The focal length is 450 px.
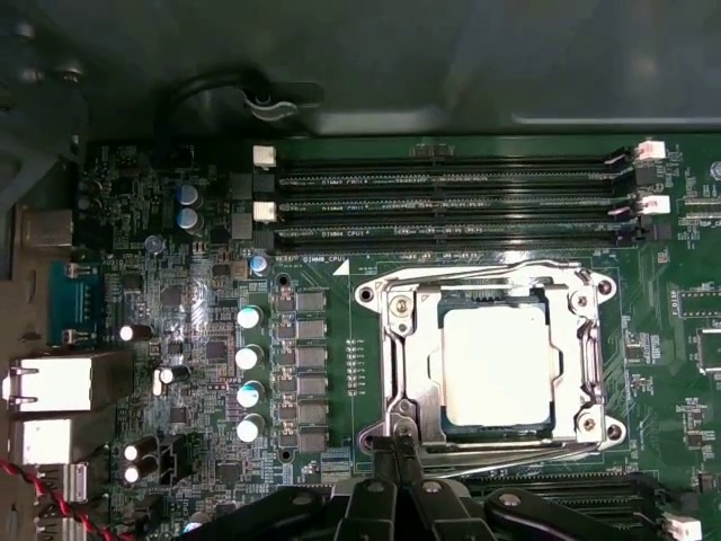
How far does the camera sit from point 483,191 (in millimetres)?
176

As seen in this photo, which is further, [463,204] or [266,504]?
[463,204]

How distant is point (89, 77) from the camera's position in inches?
5.14

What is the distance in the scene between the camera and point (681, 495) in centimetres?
15.2

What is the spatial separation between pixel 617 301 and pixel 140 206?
0.632 ft

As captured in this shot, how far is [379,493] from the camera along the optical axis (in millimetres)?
102

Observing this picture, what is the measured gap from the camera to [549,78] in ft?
0.468

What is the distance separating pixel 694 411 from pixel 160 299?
0.213m

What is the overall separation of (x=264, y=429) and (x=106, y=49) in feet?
0.438

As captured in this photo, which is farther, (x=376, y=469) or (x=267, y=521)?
(x=376, y=469)

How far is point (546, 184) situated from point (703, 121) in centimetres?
6.8

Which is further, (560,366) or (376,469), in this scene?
(560,366)

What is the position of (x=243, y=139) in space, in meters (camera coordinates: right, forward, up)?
(-0.047, 0.178, 0.055)

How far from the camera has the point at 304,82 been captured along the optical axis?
146 millimetres

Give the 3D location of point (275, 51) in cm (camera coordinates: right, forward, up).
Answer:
(-2.5, 12.8, 6.5)

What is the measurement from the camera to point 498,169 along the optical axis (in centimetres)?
17.6

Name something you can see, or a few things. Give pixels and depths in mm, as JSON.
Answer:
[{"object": "cpu cover", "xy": [418, 360], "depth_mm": 166}]

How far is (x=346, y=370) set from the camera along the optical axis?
17.1cm
